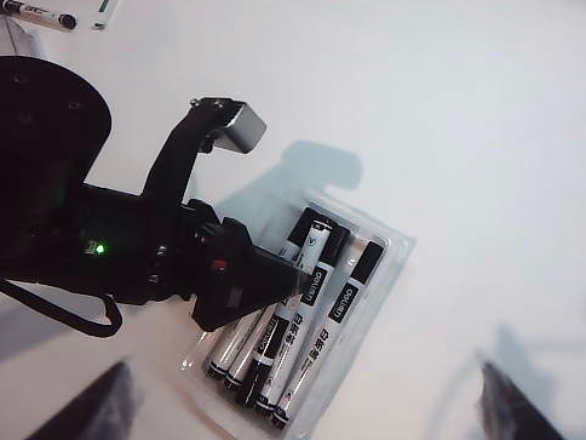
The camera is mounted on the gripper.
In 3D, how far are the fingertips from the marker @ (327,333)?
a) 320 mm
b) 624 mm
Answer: a
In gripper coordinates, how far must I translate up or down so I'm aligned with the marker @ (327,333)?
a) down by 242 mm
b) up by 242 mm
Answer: a
